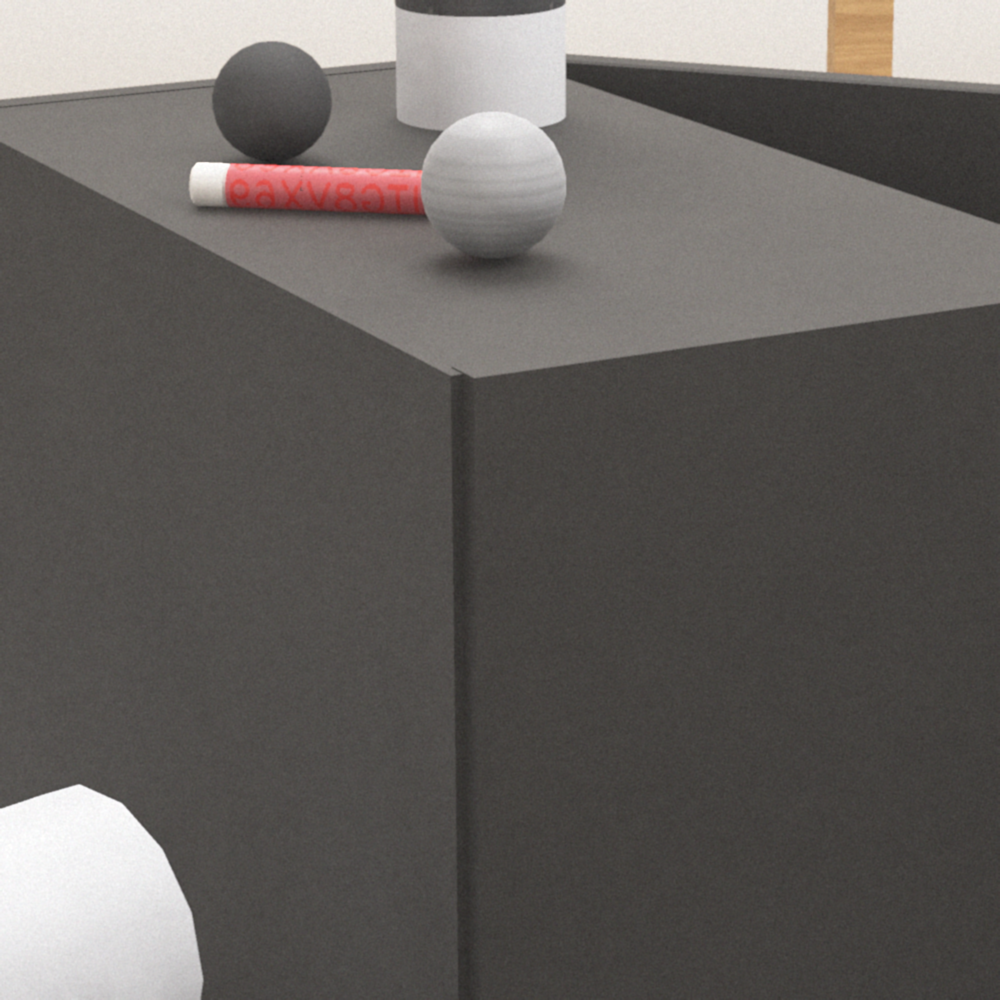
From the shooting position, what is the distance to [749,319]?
961mm

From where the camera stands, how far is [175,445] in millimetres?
1094

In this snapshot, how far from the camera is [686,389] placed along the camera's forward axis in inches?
36.77

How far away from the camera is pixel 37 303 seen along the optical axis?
119.3 centimetres

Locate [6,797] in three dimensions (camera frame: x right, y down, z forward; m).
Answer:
(-0.184, 0.111, 1.305)

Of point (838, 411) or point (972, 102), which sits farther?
point (972, 102)

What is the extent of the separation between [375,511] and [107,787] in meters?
0.274

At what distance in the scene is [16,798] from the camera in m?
1.294

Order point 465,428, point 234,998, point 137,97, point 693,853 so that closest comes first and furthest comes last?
1. point 465,428
2. point 693,853
3. point 234,998
4. point 137,97

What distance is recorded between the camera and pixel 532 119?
1217mm

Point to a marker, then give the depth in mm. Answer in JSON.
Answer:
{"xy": [307, 188], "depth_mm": 1088}

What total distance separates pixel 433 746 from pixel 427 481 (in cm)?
7.5

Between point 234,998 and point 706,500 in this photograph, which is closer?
point 706,500

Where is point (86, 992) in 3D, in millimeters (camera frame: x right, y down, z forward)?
(-106, 127, 899)

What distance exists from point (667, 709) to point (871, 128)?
40.6cm

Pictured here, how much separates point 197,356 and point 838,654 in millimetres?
223

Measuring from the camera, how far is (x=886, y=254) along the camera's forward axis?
103.3cm

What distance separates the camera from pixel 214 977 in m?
1.132
